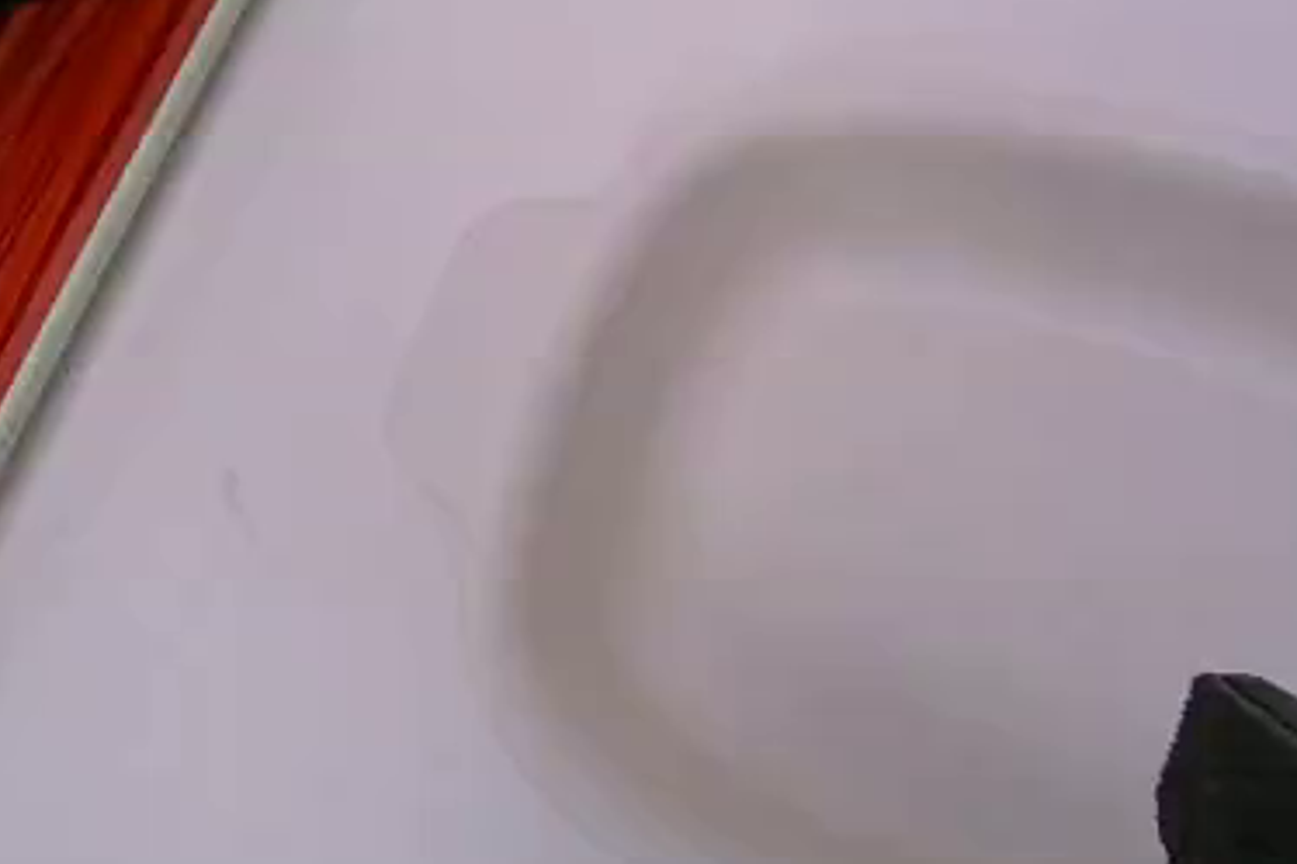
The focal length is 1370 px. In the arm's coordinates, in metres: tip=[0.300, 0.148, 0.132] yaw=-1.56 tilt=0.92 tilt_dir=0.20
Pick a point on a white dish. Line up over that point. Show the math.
White dish: pixel (1031, 522)
Where the gripper would land: (757, 841)
Gap right in the image ≈ 0.054 m
Gap up in the image ≈ 0.053 m
Image right, in the arm's axes = (cos(yaw), sin(yaw)) = (cos(-1.56), sin(-1.56)) = (0.011, -1.000)
Image up, in the arm's axes = (-sin(yaw), cos(yaw)) = (1.000, 0.011)
Move = gap right · image right + gap up · image up = 0.054 · (0.011, -1.000) + 0.053 · (1.000, 0.011) = (0.054, -0.053) m
Goal = tip + move = (0.300, 0.148) + (0.054, -0.053) = (0.354, 0.095) m
Distance to move = √(0.054² + (-0.053)²) = 0.076 m
Lined up already (within 0.02 m)? 0.076 ≥ 0.02, so no
